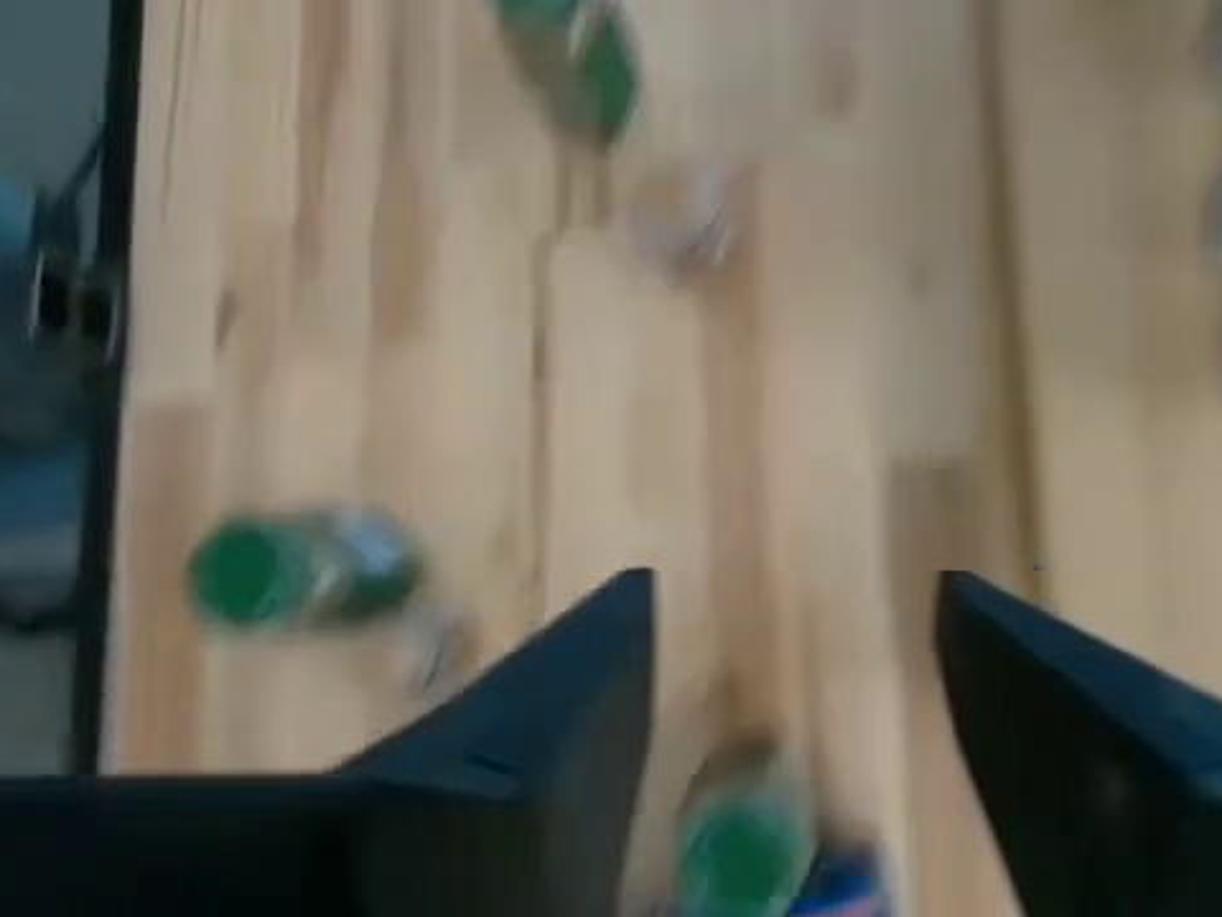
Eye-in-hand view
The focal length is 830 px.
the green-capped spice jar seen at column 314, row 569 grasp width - 4.7 centimeters
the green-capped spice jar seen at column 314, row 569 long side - 10.3 centimeters
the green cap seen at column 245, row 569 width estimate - 4.5 centimeters
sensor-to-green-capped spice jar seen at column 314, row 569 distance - 32.6 centimeters
